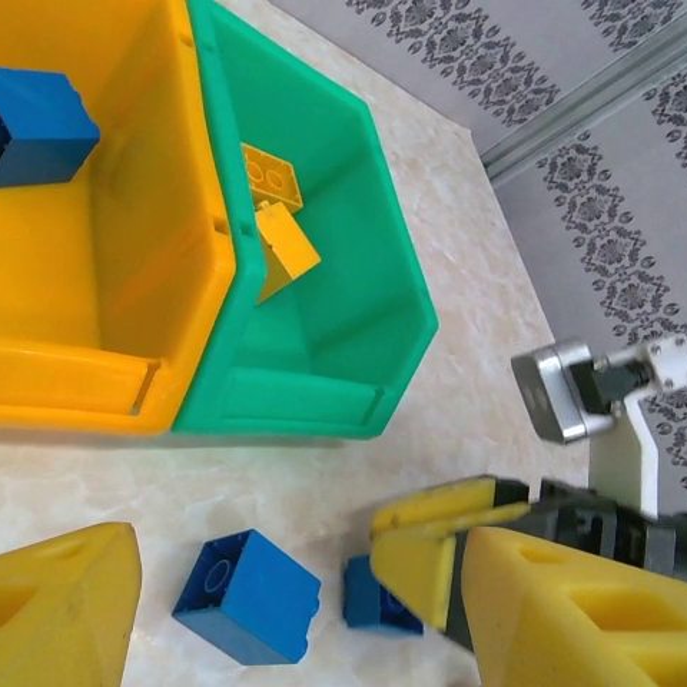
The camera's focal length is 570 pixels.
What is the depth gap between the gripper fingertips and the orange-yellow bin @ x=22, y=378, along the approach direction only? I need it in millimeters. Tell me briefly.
To be level with the orange-yellow bin @ x=22, y=378, the gripper must still advance 72 mm.
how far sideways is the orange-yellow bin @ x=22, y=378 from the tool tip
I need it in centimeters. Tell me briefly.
Measured left/right from the fingertips, the orange-yellow bin @ x=22, y=378 sits 8.1 cm to the left.
